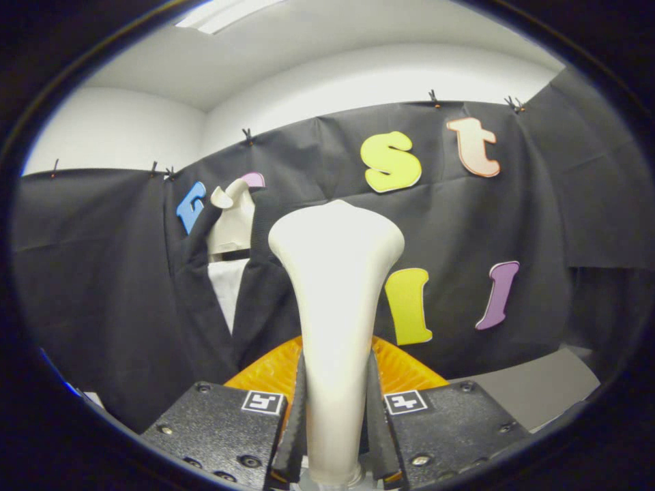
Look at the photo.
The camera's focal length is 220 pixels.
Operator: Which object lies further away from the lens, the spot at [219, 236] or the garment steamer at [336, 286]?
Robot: The spot at [219, 236]
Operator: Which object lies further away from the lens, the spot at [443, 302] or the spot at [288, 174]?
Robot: The spot at [288, 174]
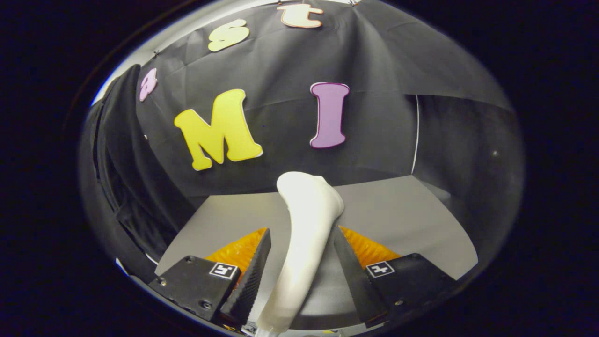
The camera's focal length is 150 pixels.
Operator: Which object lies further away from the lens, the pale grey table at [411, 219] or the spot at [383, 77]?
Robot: The spot at [383, 77]
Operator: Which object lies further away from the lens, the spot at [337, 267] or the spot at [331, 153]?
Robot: The spot at [331, 153]
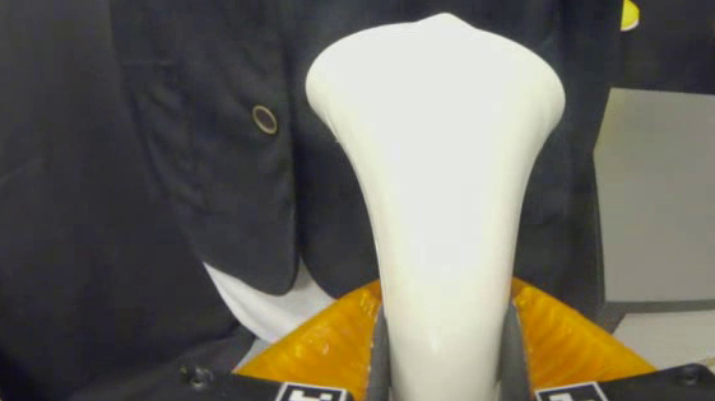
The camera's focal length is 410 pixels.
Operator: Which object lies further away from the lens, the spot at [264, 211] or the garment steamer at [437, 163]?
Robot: The spot at [264, 211]
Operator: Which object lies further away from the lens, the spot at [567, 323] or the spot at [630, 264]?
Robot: The spot at [630, 264]
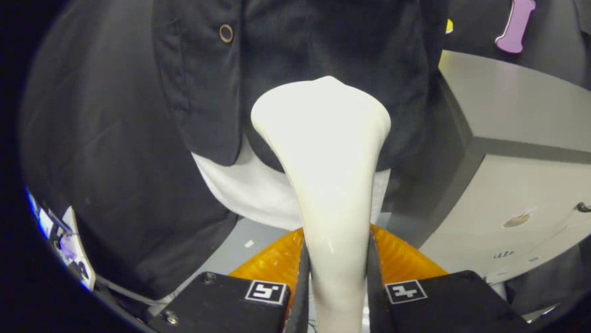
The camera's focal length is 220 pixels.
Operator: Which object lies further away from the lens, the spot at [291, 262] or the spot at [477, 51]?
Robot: The spot at [477, 51]
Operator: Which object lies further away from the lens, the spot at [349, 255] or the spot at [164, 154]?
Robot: The spot at [164, 154]
